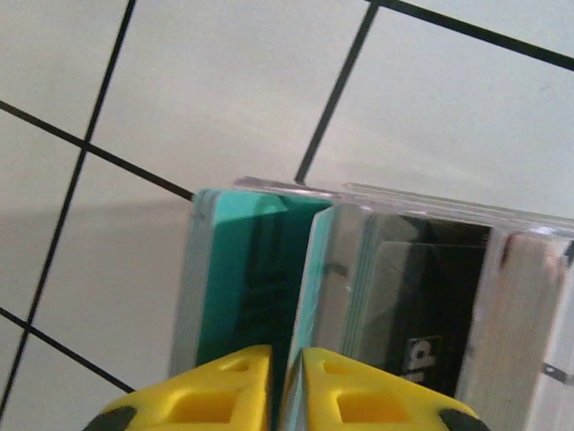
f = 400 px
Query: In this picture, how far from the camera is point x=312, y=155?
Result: 16.0 centimeters
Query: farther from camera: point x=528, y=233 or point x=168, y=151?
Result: point x=168, y=151
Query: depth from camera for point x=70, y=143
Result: 18.6 centimeters
